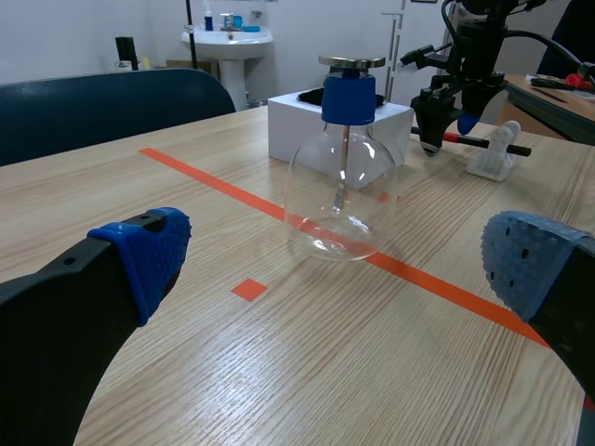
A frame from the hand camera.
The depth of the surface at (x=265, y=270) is 11.5 inches.
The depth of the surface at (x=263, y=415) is 7.4 inches.
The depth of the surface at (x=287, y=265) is 11.8 inches.
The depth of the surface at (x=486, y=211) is 15.6 inches.
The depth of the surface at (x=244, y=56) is 90.2 inches.
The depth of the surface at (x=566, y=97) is 38.9 inches.
